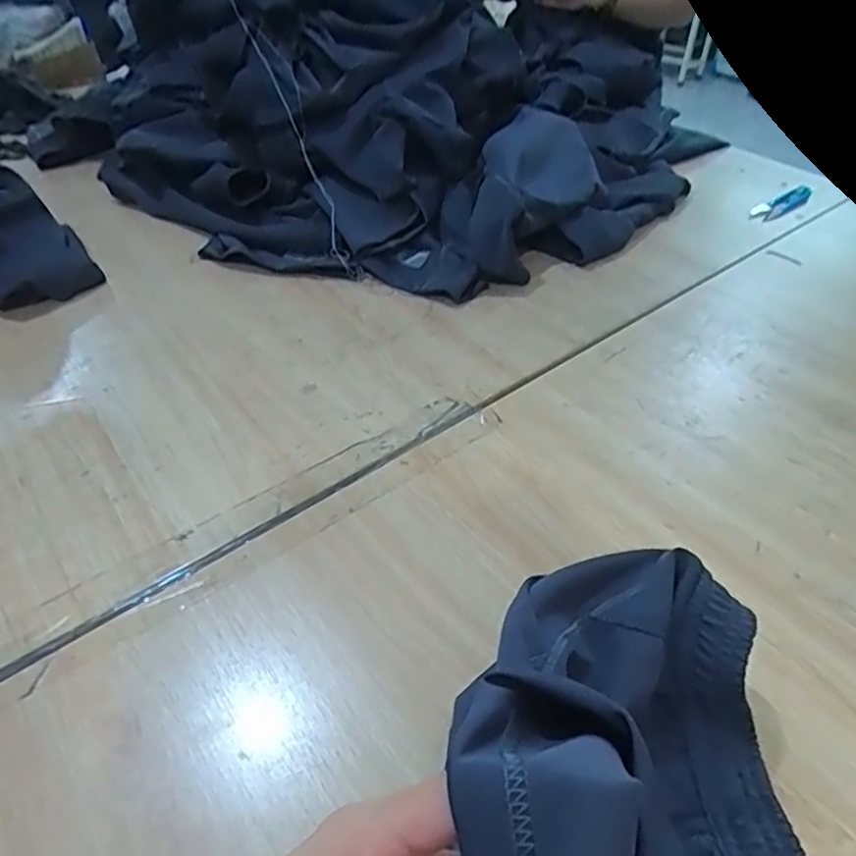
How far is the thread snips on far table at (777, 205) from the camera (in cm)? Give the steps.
Edges: (749, 219), (811, 190)
Physical size ≈ 9.2 cm
Size in pixels = √((811 − 749)² + (219 − 190)²) = 68 px
Focal length ≈ 640 px
Depth = focal length × physical size / size in pixels = 640 × 9.2 / 68 = 86.6 cm
